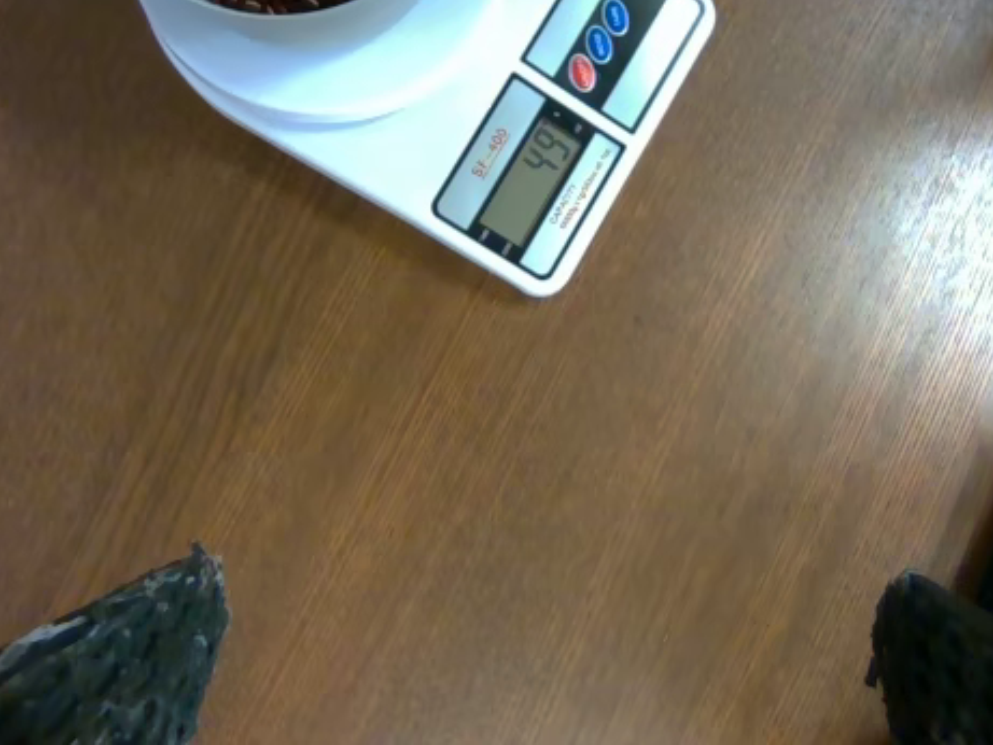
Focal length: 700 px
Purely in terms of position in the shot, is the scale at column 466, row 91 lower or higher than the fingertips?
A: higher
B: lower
A
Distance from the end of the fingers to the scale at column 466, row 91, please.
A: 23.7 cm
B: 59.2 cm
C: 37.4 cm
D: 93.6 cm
A
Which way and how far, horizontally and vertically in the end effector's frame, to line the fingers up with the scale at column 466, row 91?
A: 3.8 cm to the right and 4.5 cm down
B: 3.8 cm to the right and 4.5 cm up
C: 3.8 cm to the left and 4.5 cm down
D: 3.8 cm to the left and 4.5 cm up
D
